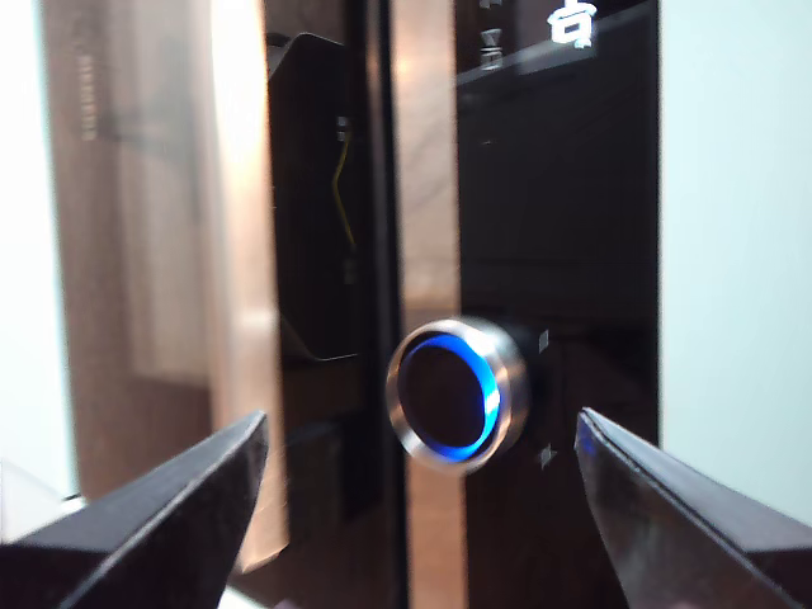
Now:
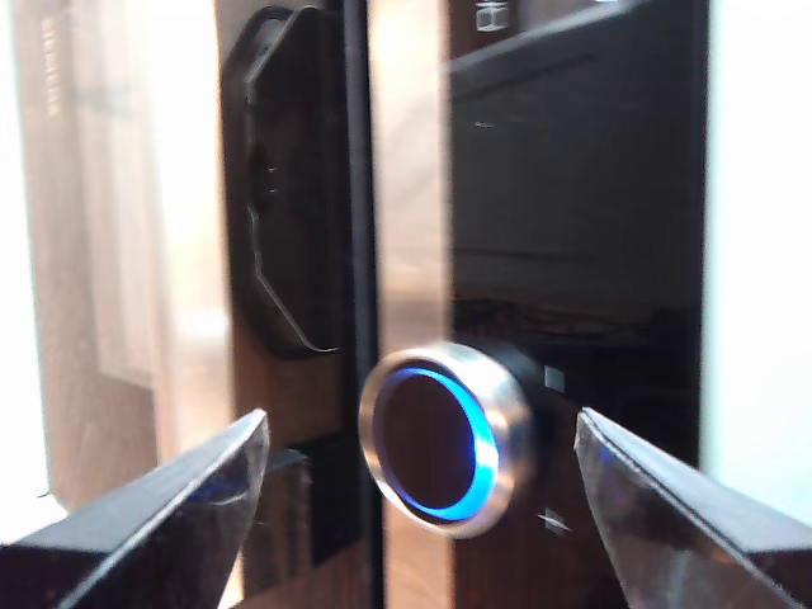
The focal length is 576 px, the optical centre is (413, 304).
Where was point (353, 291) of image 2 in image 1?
[376, 282]
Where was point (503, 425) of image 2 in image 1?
[505, 378]
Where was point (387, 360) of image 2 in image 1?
[409, 336]
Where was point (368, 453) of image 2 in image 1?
[393, 411]
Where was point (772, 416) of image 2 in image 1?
[709, 354]
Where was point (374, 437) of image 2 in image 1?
[400, 395]
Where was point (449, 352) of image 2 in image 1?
[461, 323]
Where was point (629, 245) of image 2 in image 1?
[601, 232]
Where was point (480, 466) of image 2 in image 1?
[487, 412]
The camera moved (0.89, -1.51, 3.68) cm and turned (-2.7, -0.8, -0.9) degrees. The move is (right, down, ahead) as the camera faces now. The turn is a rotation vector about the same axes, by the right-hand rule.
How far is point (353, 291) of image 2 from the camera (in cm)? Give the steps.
Match in image 1: (376, 282)
Lens distortion: small
Without the rotation = (376, 282) rotated by (2.7, 0.8, 0.9) degrees = (385, 254)
Disparity in y = 254 - 291 = -37 px
Pixels from centre = 254 - 304 = -50 px
Depth = (focal length * move down - pixels from centre * move ahead) / disparity = (576 * (-1.51) - (-50) * 3.68) / (-37) = (-869.76 - (-184)) / (-37) = -685.76 / (-37) = 18.5 cm
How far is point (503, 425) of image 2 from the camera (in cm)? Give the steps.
Match in image 1: (505, 378)
Lens distortion: small
Without the rotation = (505, 378) rotated by (2.7, 0.8, 0.9) degrees = (512, 352)
Disparity in y = 352 - 425 = -73 px
Pixels from centre = 352 - 304 = 48 px
Depth = (focal length * move down - pixels from centre * move ahead) / disparity = (576 * (-1.51) - 48 * 3.68) / (-73) = (-869.76 - 176.64) / (-73) = -1046.4 / (-73) = 14.3 cm
